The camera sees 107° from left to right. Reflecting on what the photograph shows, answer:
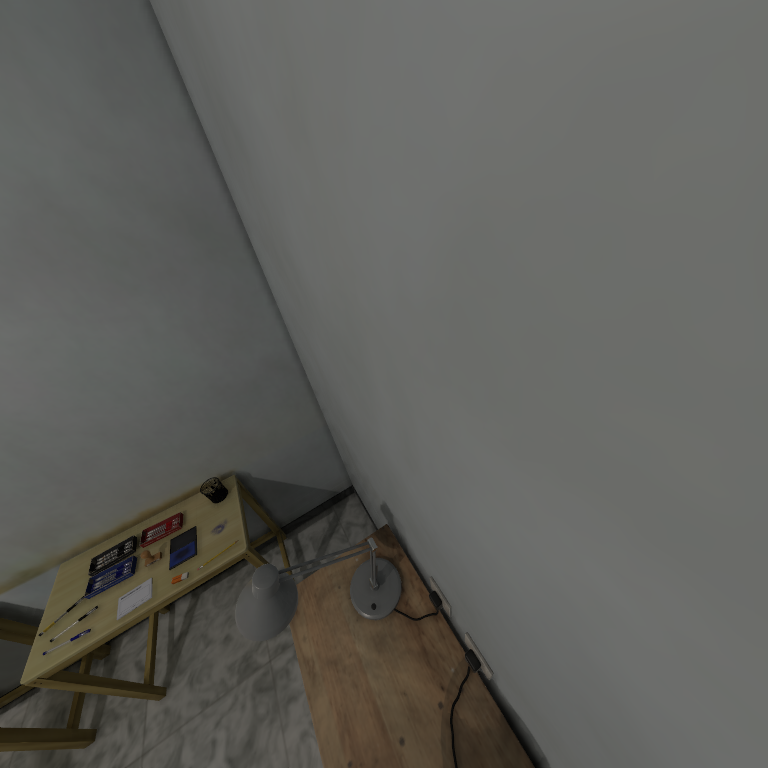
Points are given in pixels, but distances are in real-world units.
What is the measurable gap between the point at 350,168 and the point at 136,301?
3.708 feet

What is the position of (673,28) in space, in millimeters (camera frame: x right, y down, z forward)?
(76, -93, 75)

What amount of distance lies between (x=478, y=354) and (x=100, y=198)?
1.23m

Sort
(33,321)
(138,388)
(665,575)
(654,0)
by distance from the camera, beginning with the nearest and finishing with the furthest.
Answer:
1. (654,0)
2. (665,575)
3. (33,321)
4. (138,388)

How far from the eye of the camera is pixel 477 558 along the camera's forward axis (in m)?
0.39

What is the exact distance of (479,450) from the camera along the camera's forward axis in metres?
0.26

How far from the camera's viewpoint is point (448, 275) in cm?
19.3

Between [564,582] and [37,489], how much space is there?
1770mm

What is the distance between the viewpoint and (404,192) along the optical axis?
0.20 meters

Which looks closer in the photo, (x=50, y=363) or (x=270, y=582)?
(x=270, y=582)

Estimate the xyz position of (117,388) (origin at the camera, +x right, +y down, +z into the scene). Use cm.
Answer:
(-102.1, 1.7, 109.0)

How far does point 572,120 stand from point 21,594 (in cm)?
232.6

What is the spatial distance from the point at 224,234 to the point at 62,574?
1.64 m

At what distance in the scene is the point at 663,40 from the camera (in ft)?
0.25

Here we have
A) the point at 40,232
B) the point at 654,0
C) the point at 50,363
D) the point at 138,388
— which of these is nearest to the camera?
the point at 654,0

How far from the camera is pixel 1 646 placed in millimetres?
1358

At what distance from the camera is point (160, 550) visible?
4.178ft

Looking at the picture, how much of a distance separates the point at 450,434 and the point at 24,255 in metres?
1.29

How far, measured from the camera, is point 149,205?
89.7 centimetres

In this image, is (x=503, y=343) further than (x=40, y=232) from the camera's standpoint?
No

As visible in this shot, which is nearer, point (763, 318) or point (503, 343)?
point (763, 318)

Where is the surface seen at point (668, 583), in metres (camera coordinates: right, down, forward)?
(0.148, 0.104, 0.148)

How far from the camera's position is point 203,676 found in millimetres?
1485
